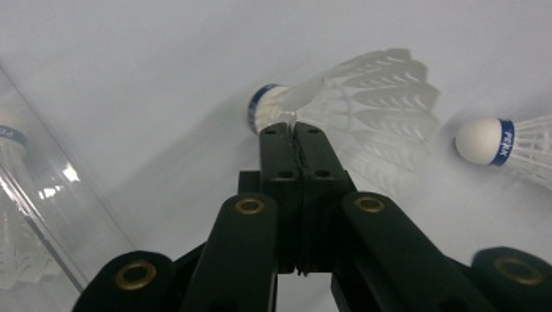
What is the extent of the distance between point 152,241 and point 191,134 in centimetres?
6.0

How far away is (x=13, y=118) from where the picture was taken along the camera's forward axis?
0.155m

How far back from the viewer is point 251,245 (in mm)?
66

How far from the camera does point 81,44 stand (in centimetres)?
19.0

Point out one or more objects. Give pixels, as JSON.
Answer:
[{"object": "clear box", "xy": [11, 205]}, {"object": "blue-banded cork", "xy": [267, 106]}]

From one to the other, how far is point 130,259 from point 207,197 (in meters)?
0.119

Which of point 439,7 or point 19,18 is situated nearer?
point 19,18

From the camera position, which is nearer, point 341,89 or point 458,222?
point 341,89

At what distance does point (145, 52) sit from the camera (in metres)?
0.193

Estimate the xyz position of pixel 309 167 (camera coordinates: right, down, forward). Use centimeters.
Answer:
(0.9, 0.3, 9.1)

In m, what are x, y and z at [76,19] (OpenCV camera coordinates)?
(-0.114, -0.078, 0.192)

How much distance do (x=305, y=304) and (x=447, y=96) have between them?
147 millimetres

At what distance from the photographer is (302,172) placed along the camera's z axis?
0.300ft

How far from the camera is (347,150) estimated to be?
0.162m

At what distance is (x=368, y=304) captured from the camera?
6.9 cm

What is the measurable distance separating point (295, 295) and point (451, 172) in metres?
0.114

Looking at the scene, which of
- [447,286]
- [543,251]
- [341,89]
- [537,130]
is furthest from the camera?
[543,251]

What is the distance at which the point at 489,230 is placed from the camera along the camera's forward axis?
0.646 ft
